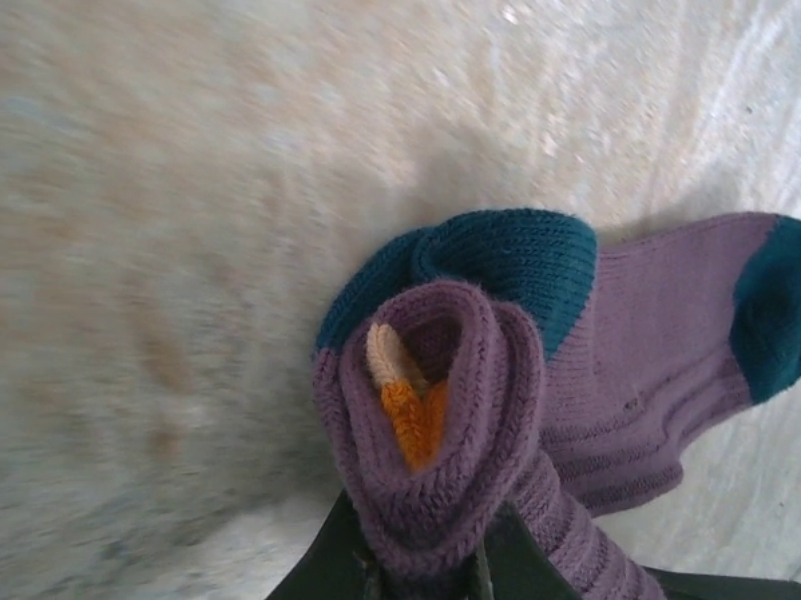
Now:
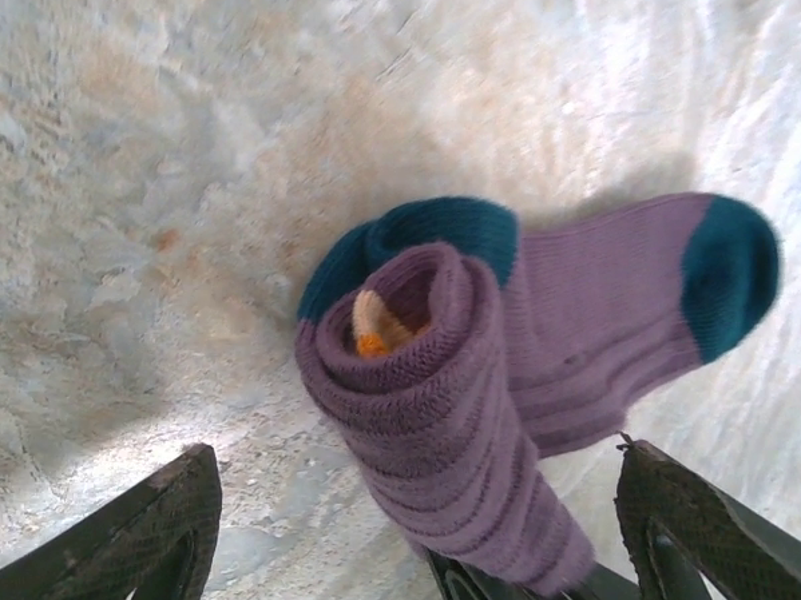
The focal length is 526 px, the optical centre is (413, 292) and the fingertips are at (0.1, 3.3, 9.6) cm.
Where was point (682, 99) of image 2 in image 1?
[677, 9]
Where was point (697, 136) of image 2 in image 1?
[699, 64]
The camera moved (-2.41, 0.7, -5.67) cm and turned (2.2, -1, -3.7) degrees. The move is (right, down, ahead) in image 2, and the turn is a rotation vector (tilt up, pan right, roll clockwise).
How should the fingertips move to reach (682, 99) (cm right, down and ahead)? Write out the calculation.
Same point in image 1: (677, 9)
Lens distortion: small
Without the rotation = (677, 9) rotated by (-2.2, 1, 3.7) degrees = (700, 50)
Shift in y = 50 - 99 = -49 px
Pixels from centre = 50 - 292 = -242 px
Depth = (focal length · move down - pixels from centre · move ahead) / shift = (526 · 0.7 - (-242) · (-5.67)) / (-49) = (368.2 - 1372.14) / (-49) = -1003.94 / (-49) = 20.5 cm
Right of the camera ≈ 10.7 cm
Down from the camera ≈ -7.6 cm
Offset = (right, down, depth) - fingertips = (10.7, -7.6, 20.5) - (0.1, 3.3, 9.6) = (10.6, -10.9, 10.9) cm
Between the fingers? no
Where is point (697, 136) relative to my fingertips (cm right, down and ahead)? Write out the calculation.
Same point in image 1: (699, 64)
Lens distortion: small
Without the rotation = (699, 64) rotated by (-2.2, 1, 3.7) degrees = (720, 104)
Shift in y = 104 - 136 = -32 px
Pixels from centre = 104 - 292 = -188 px
Depth = (focal length · move down - pixels from centre · move ahead) / shift = (526 · 0.7 - (-188) · (-5.67)) / (-32) = (368.2 - 1065.96) / (-32) = -697.76 / (-32) = 21.8 cm
Right of the camera ≈ 11.9 cm
Down from the camera ≈ -6.6 cm
Offset = (right, down, depth) - fingertips = (11.9, -6.6, 21.8) - (0.1, 3.3, 9.6) = (11.8, -9.9, 12.2) cm
Between the fingers? no
